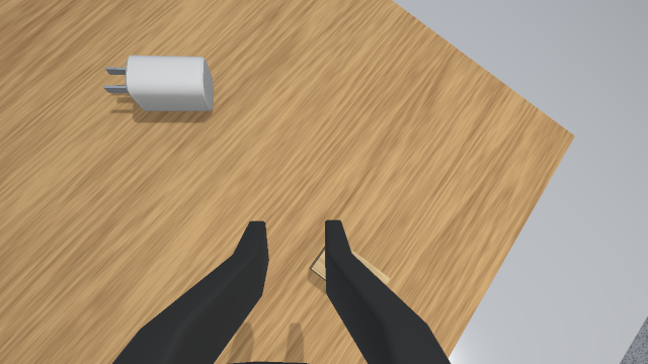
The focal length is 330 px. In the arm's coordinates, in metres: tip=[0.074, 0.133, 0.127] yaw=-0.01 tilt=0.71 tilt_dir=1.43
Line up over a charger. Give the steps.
Charger: at (166, 83)
Where the gripper would land if lowered straight down: (288, 251)
Offset right in the picture ~ -0.075 m
Offset up in the picture ~ 0.100 m
Picture right, in the arm's axes = (cos(yaw), sin(yaw)) = (cos(-0.01), sin(-0.01)) = (1.000, -0.010)
Picture up, in the arm's axes = (-sin(yaw), cos(yaw)) = (0.010, 1.000)
Move = offset right * picture right + offset up * picture up = -0.075 * (1.000, -0.010) + 0.100 * (0.010, 1.000) = (-0.074, 0.101) m
Goal = tip + move = (0.074, 0.133) + (-0.074, 0.101) = (0.000, 0.234) m
Length of the move = sqrt((-0.074)**2 + 0.101**2) = 0.125 m
Lined up already (within 0.02 m)? 0.125 >= 0.02, so no
